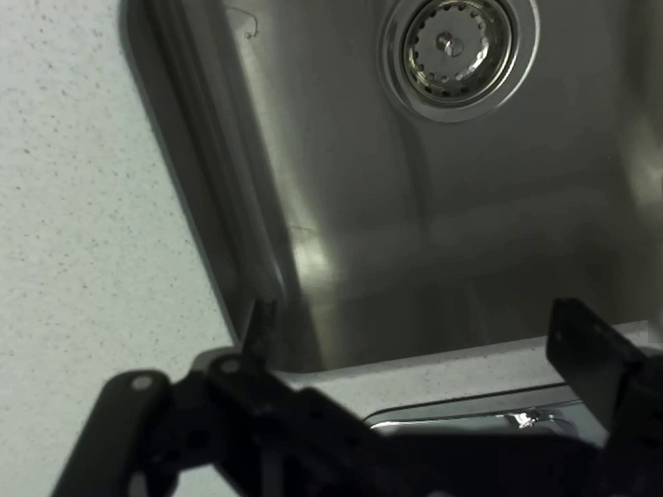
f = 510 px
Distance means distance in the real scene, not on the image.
Give me the direct distance from the spot at (324, 412) to the spot at (592, 261). Answer: 0.422 m
Any idea how far the spot at (541, 31) is from the spot at (519, 24)? Answer: 0.019 m
The spot at (519, 24) — depth? Answer: 0.382 m
Depth of the spot at (541, 31) from the viewer? Answer: 0.386 m
Is the spot at (296, 288) more than 0.3 m from where the picture was taken? Answer: Yes
The spot at (592, 261) vs the spot at (117, 430): is the first one farther from the camera? Answer: Yes
Please report the distance between the lens and the spot at (393, 223). Answer: 0.452 m
